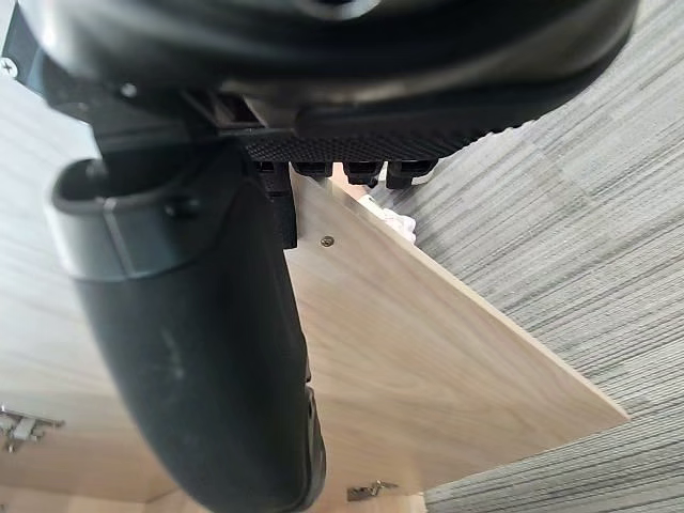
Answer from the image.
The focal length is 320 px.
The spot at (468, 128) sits 6.4 cm from the camera.
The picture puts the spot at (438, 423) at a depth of 32.1 cm.
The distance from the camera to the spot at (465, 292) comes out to 19.9 cm.
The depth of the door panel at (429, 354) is 23.1 cm.
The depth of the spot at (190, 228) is 5.1 cm.
